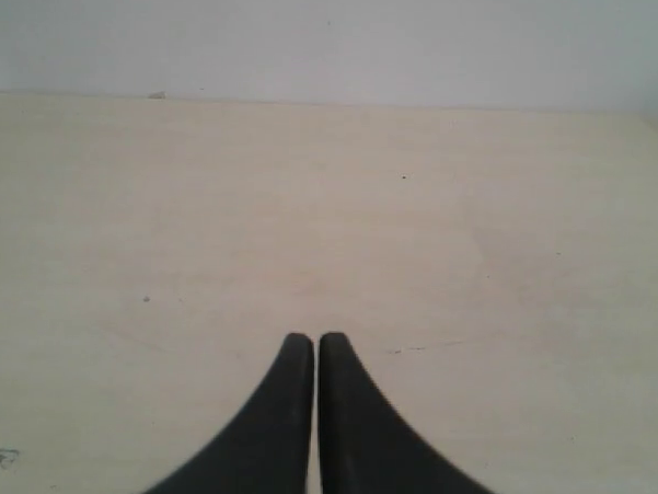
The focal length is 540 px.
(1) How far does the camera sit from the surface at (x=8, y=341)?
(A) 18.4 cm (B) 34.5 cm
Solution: B
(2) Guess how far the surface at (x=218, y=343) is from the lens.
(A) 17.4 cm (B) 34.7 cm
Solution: B
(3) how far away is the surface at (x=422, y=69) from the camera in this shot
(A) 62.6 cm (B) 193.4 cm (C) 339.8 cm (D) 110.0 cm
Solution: A
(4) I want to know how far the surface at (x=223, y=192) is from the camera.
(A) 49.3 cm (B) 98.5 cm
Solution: A
